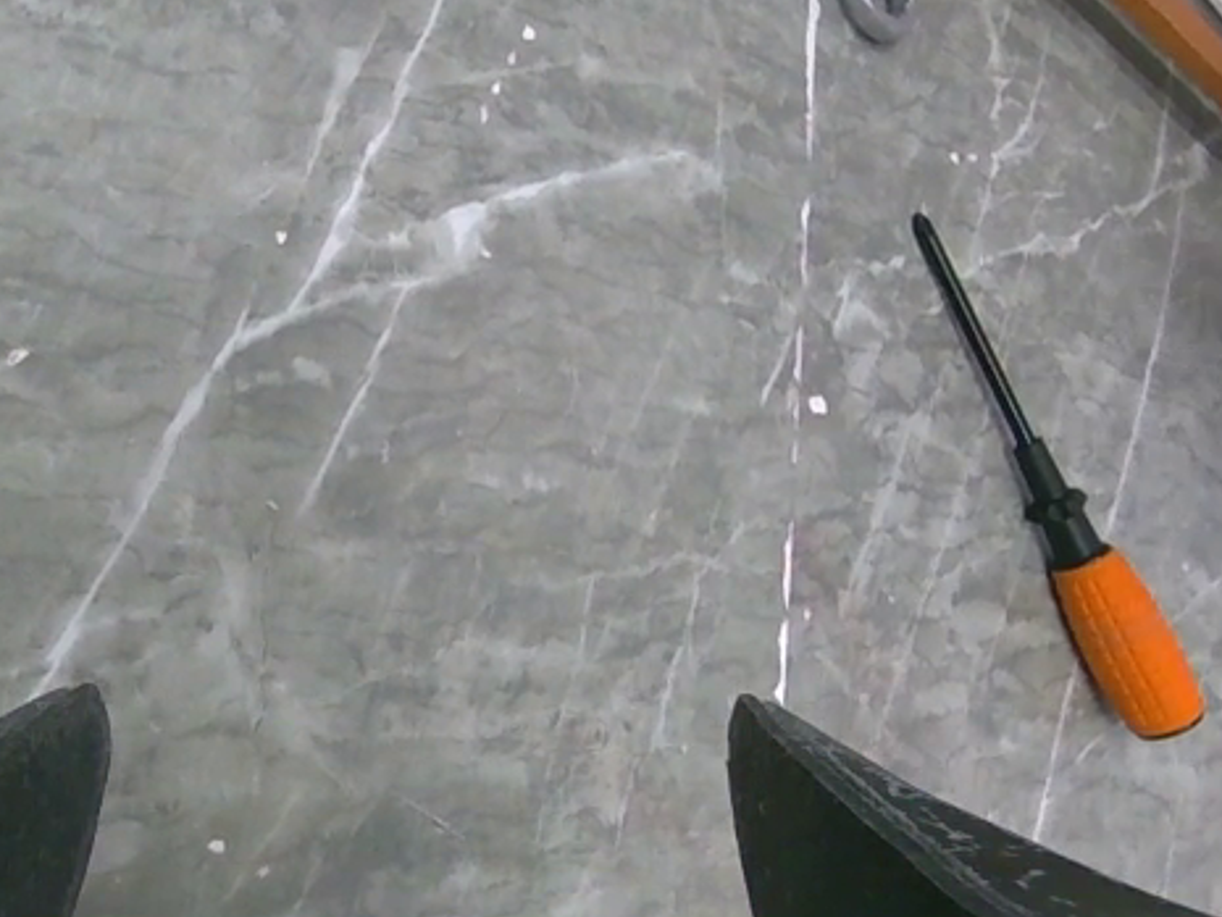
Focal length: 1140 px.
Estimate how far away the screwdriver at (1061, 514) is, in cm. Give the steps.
Real size ≈ 18.6 cm
Opposite edges: (912, 215), (1171, 735)
Size in pixels = √((1171 - 912)² + (735 - 215)²) = 581 px
Distance from the camera = focal length · real size / size in pixels = 1140 · 18.6 / 581 = 36.5 cm
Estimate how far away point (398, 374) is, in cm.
25.2
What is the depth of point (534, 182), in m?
0.279
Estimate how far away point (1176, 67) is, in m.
0.438
